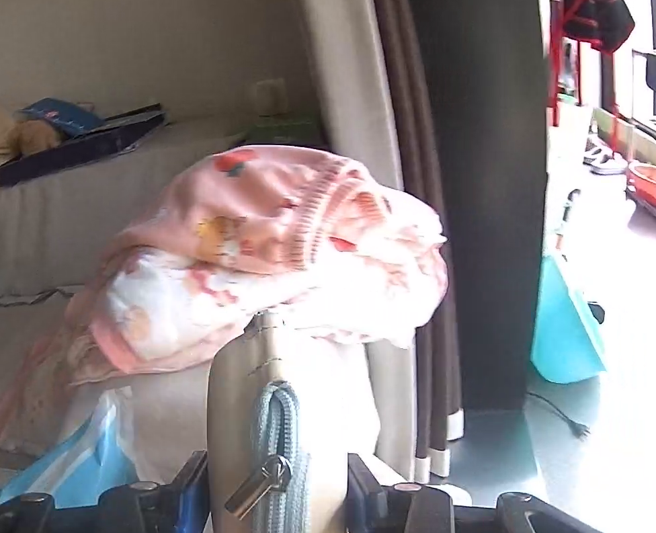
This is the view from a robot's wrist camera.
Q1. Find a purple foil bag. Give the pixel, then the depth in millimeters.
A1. There isn't a purple foil bag in this view.

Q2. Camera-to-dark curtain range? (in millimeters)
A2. The dark curtain sits about 718 mm away.

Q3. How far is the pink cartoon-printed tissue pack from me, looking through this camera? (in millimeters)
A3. I can't answer that: there isn't a pink cartoon-printed tissue pack in the photo.

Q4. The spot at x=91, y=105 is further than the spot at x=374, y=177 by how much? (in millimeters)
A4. Estimated 411 mm.

